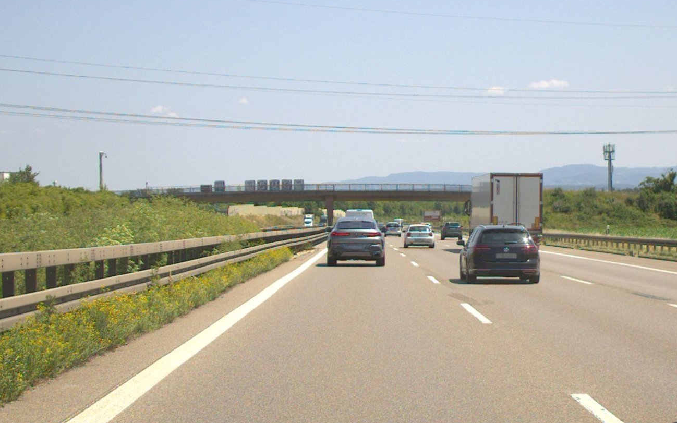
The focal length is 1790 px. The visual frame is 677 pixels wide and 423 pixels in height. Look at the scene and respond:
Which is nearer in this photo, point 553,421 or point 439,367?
point 553,421

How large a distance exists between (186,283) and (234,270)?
29.7 ft

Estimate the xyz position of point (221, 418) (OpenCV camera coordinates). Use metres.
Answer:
(-0.89, 1.57, 13.62)

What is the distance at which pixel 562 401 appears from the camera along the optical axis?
48.9ft

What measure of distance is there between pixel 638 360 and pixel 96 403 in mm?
6964

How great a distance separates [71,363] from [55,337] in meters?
0.70

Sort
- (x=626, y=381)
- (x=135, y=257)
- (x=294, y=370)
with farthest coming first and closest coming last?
(x=135, y=257)
(x=294, y=370)
(x=626, y=381)

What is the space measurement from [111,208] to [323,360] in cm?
1245

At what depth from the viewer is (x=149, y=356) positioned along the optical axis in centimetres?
1933

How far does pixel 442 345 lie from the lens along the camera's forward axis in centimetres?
2136

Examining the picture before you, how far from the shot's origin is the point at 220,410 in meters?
14.1

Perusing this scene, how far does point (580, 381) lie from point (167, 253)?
53.8 ft

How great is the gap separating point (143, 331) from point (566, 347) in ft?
16.6

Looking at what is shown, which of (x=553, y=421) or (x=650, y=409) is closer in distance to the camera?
(x=553, y=421)

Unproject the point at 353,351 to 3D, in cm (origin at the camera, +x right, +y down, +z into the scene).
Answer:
(17, 158, 2038)

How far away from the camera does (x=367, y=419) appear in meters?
13.6

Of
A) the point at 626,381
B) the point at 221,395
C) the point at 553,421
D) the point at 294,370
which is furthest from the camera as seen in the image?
the point at 294,370

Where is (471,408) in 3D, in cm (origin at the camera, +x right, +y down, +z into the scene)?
(107, 157, 1434)

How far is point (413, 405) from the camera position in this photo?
14545 mm

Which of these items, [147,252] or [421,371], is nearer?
[421,371]

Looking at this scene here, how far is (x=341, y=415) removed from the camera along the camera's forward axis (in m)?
13.8

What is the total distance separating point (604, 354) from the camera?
790 inches

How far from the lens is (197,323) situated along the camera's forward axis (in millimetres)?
25384
